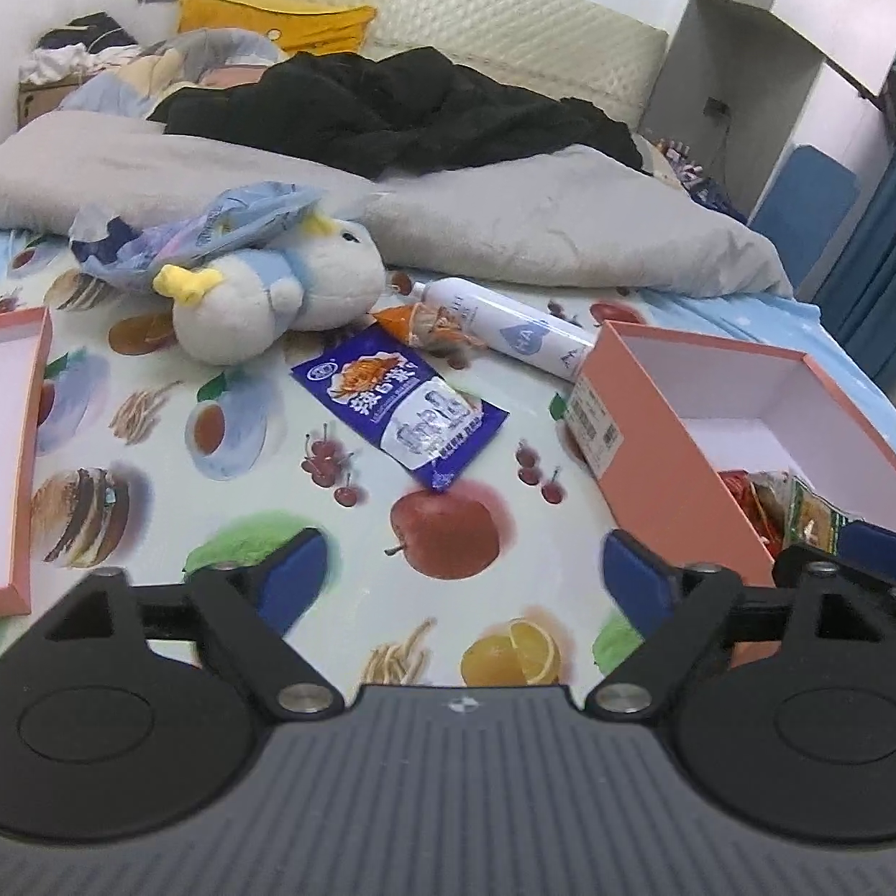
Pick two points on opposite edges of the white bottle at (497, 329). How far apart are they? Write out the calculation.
True span ≈ 5.6 cm
Edges: (490, 347), (510, 299)
Apparent span = √((510 - 490)² + (347 - 299)²) = 52 px
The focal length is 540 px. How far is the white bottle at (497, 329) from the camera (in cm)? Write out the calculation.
Distance from the camera = focal length × true span / apparent span = 540 × 5.6 / 52 = 58.2 cm
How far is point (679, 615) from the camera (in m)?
0.080
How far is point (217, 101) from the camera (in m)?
0.673
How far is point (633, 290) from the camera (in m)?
0.804
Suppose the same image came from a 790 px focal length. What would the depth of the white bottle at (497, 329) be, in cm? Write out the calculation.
Distance from the camera = focal length × true span / apparent span = 790 × 5.6 / 52 = 85.1 cm
